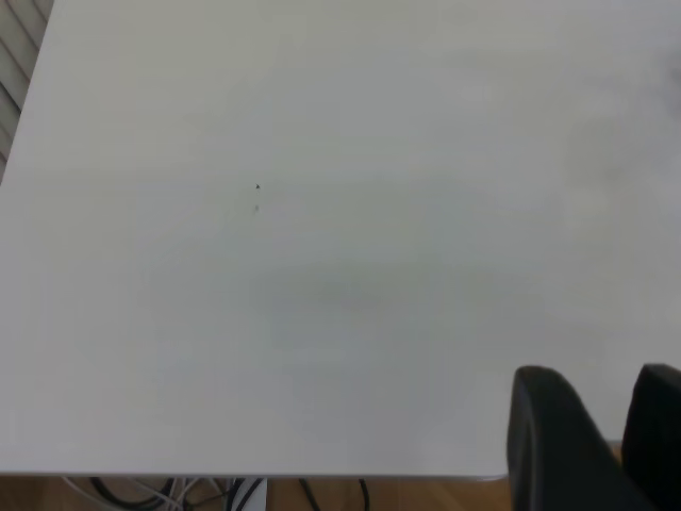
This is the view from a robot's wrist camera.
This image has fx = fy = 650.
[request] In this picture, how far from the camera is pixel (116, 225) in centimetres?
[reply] 53.5
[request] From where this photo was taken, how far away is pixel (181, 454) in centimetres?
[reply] 45.9
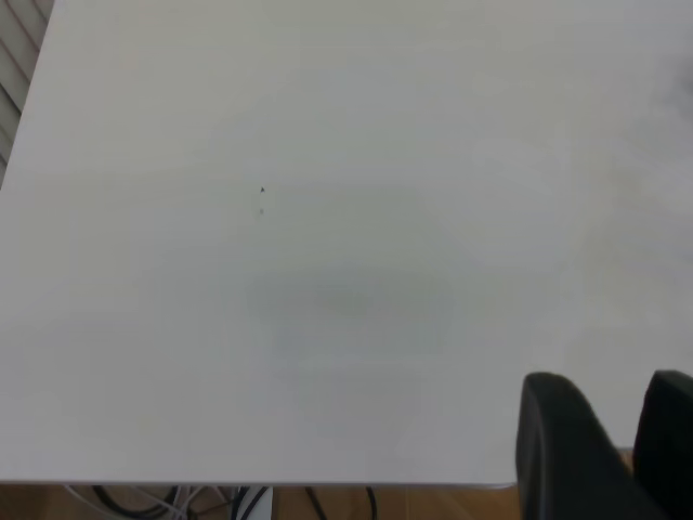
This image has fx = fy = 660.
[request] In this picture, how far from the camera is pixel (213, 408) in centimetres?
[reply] 47.4
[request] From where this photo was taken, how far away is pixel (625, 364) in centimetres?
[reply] 48.4
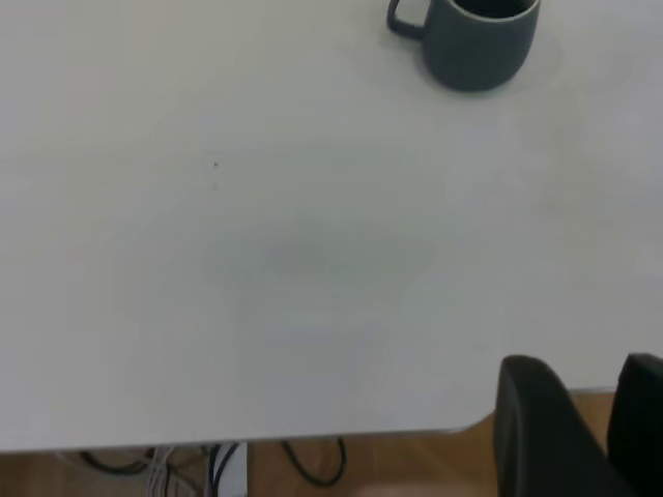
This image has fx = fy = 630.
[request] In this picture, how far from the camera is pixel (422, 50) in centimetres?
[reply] 58.6
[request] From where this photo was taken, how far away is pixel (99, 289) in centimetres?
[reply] 50.0
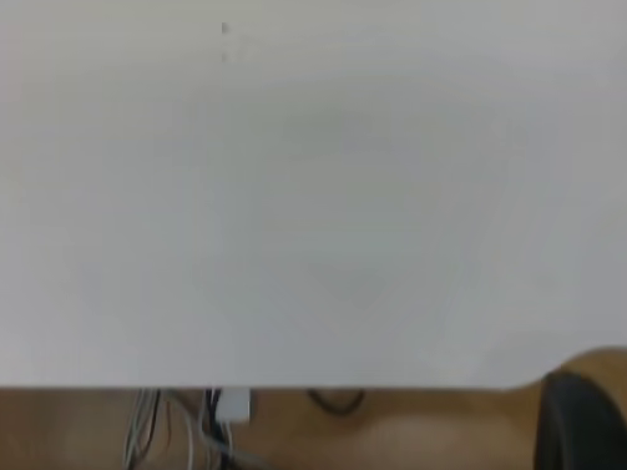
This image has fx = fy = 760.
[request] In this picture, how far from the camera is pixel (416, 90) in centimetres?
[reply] 49.8
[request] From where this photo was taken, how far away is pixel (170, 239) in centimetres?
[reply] 48.2
